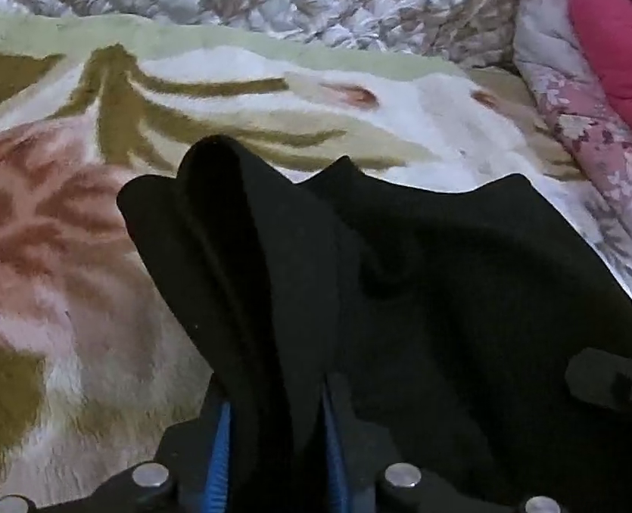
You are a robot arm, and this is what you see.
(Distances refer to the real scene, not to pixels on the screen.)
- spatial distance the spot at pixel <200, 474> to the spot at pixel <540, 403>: 5.0 in
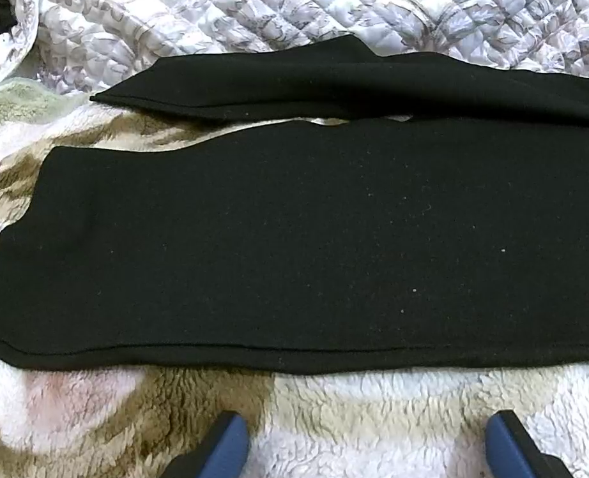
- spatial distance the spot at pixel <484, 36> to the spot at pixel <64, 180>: 16.6 in
